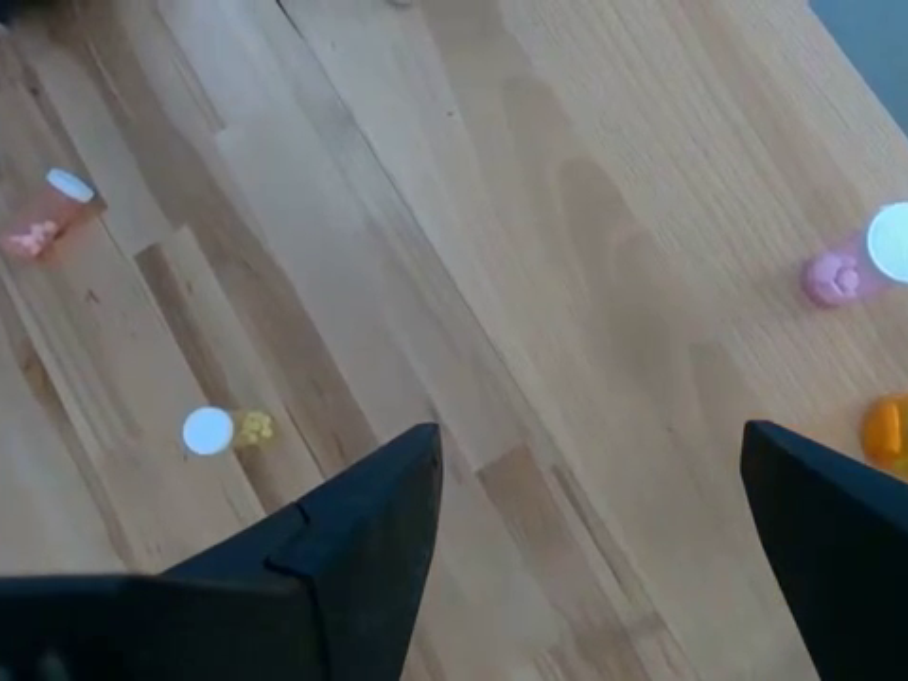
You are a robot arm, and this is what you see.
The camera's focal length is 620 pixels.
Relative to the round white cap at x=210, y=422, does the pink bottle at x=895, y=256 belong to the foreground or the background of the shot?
the foreground
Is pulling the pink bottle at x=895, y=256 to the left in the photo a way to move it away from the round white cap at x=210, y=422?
no
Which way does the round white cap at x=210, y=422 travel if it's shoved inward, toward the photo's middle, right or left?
right
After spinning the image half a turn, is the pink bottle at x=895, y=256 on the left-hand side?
yes
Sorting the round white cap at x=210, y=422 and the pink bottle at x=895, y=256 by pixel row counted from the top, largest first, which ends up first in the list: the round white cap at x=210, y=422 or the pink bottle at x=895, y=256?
the round white cap
